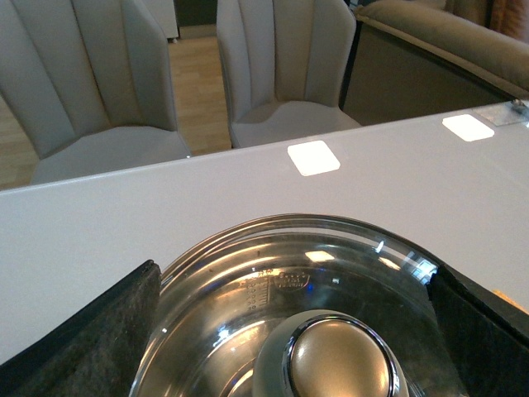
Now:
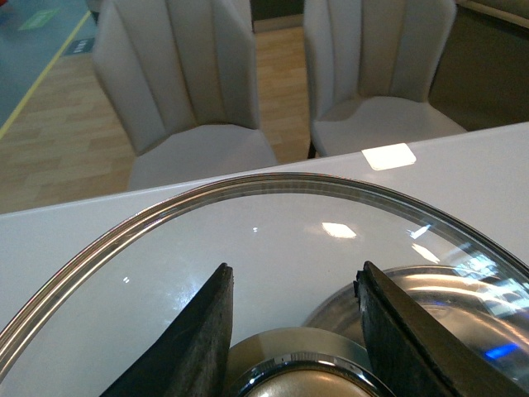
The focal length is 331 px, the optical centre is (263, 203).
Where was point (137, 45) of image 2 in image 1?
[36, 38]
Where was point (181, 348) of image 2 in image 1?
on the gripper
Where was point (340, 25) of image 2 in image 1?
[253, 31]
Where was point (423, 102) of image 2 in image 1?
[334, 107]
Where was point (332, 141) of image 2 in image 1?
[251, 142]
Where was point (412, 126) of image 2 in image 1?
[324, 129]
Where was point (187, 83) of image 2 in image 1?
[98, 83]
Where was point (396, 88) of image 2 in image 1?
[309, 93]
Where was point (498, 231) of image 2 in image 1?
[377, 212]
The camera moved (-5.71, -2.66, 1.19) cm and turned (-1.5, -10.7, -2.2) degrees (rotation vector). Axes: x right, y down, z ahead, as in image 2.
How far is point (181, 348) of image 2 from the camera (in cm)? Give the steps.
In image 1: it moves with the camera, so can't triangulate
Depth by eye ≈ 6.5 cm
